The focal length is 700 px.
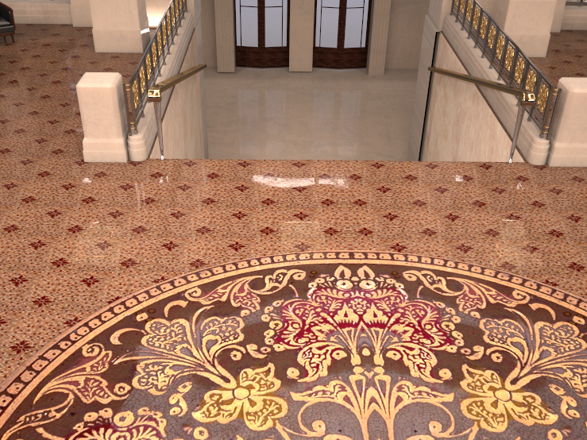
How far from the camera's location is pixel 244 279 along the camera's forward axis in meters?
5.61

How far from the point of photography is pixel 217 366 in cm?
469

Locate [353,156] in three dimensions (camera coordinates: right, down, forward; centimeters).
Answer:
(125, -131, 1480)

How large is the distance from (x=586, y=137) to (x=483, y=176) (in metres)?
1.15

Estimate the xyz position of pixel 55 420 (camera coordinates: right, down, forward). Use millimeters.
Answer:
(-1485, 1242, 4222)

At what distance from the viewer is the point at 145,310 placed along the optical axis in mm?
5214

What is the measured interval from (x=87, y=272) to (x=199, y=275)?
905mm

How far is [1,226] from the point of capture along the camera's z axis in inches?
245

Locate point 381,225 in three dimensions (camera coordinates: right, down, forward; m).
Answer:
(0.80, 0.06, 6.37)

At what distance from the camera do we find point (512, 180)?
721cm

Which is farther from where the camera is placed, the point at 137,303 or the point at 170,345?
the point at 137,303

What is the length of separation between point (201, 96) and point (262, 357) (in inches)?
341

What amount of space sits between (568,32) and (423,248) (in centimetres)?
748

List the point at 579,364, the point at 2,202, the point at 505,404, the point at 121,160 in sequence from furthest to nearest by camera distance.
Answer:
the point at 121,160
the point at 2,202
the point at 579,364
the point at 505,404

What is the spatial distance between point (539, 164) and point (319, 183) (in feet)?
7.81

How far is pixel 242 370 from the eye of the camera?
183 inches

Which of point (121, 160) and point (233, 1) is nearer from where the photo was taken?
point (121, 160)

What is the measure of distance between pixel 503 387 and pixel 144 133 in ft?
15.1

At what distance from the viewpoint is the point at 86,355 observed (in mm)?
4761

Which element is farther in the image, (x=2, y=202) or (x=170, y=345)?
(x=2, y=202)

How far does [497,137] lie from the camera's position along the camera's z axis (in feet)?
28.1

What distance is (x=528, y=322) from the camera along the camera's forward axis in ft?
17.0

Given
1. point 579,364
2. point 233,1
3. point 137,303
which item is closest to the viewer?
point 579,364
